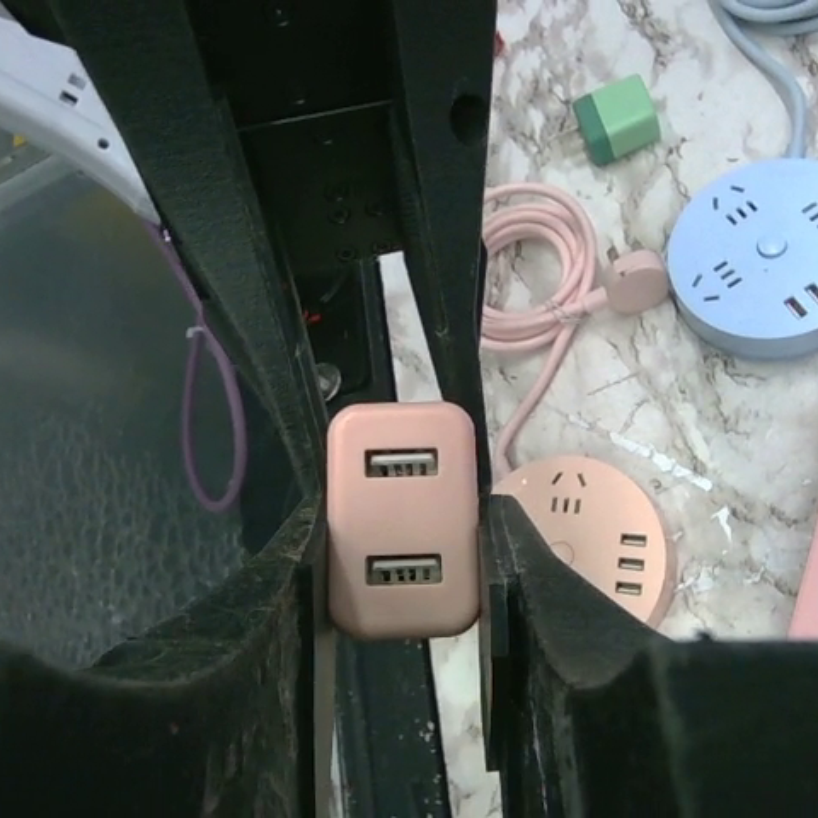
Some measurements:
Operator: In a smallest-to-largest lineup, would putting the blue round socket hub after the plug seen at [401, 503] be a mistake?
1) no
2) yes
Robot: 1
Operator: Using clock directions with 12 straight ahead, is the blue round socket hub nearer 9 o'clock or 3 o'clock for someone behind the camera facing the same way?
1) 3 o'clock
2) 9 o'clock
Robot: 1
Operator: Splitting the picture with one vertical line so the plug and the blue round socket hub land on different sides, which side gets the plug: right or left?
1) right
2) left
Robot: 2
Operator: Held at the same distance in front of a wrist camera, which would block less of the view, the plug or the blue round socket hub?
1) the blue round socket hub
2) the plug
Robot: 2
